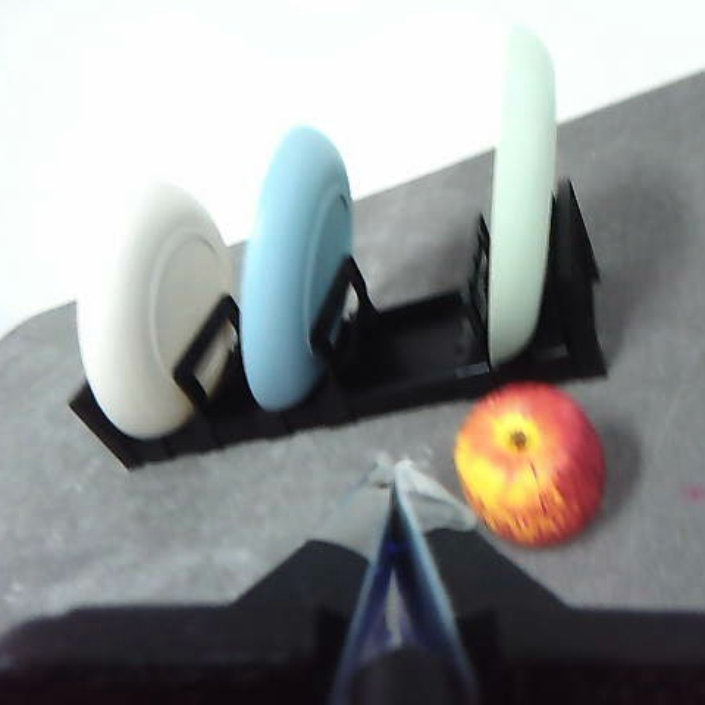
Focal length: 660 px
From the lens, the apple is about 30.2 cm away.
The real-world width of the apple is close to 6.9 cm.
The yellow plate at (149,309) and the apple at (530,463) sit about 29.9 cm from each other.
